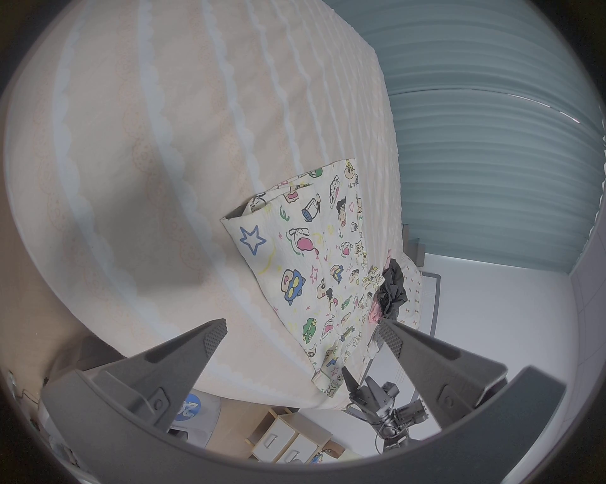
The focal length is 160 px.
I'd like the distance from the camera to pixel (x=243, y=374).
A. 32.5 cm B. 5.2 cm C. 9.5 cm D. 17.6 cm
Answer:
D. 17.6 cm
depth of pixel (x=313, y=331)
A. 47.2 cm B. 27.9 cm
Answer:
B. 27.9 cm
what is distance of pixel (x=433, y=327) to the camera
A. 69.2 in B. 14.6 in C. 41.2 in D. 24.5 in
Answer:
C. 41.2 in
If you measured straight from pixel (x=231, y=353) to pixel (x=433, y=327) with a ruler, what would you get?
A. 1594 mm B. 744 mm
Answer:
A. 1594 mm
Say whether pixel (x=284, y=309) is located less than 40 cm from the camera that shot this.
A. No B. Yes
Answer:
B. Yes
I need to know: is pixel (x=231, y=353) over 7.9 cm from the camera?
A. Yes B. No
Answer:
A. Yes
